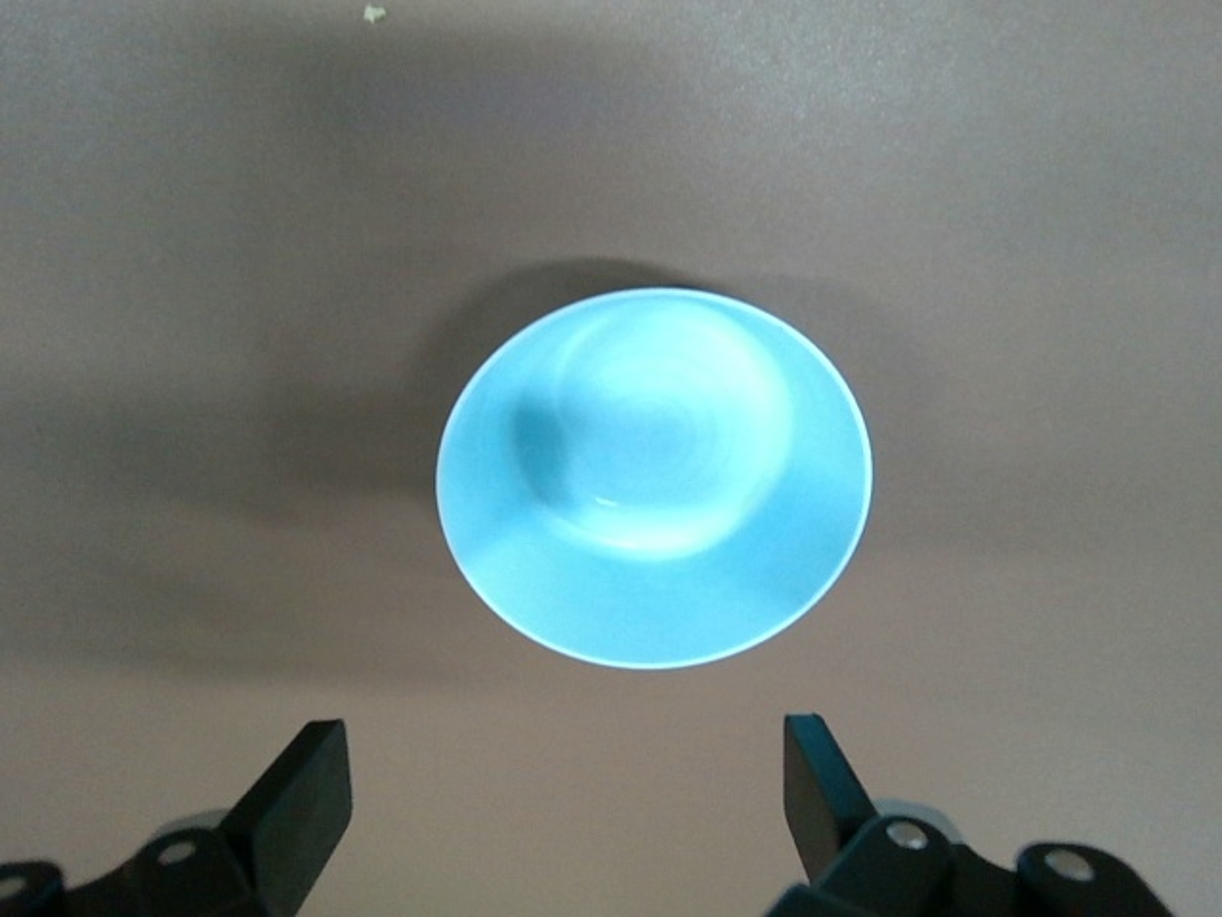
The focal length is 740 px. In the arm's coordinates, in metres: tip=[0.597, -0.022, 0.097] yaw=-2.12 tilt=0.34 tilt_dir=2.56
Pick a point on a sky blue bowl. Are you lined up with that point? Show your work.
Sky blue bowl: pixel (655, 457)
Spot straight below the gripper: (584, 508)
Error right in the image ≈ 0.024 m
Error up in the image ≈ 0.018 m
Image right, in the arm's axes = (cos(yaw), sin(yaw)) = (cos(-2.12), sin(-2.12)) = (-0.522, -0.853)
Image up, in the arm's axes = (-sin(yaw), cos(yaw)) = (0.853, -0.522)
Move = error right * image right + error up * image up = 0.024 * (-0.522, -0.853) + 0.018 * (0.853, -0.522) = (0.003, -0.030) m
New position = tip + move = (0.597, -0.022) + (0.003, -0.030) = (0.600, -0.052) m
Distance to move = sqrt(0.003^2 + (-0.030)^2) = 0.030 m
Lined up (within 0.02 m)? 0.030 >= 0.02, so no
